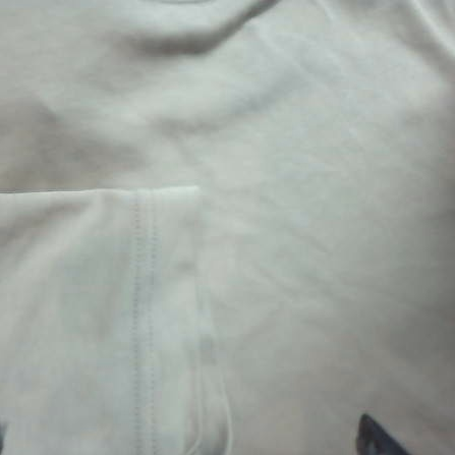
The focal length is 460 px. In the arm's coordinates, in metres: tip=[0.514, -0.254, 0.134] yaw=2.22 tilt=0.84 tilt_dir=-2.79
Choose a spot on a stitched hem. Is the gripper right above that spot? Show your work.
Stitched hem: at (146, 336)
Where the gripper would land: (122, 408)
Offset right in the picture ≈ 0.006 m
Offset up in the picture ≈ 0.027 m
Picture right, in the arm's axes = (cos(yaw), sin(yaw)) = (cos(2.22), sin(2.22)) = (-0.605, 0.797)
Picture up, in the arm's axes = (-sin(yaw), cos(yaw)) = (-0.797, -0.605)
Move = offset right * picture right + offset up * picture up = 0.006 * (-0.605, 0.797) + 0.027 * (-0.797, -0.605) = (-0.025, -0.012) m
New position = tip + move = (0.514, -0.254) + (-0.025, -0.012) = (0.489, -0.266) m
Length of the move = sqrt((-0.025)^2 + (-0.012)^2) = 0.028 m
Lined up (within 0.02 m)? 0.028 >= 0.02, so no
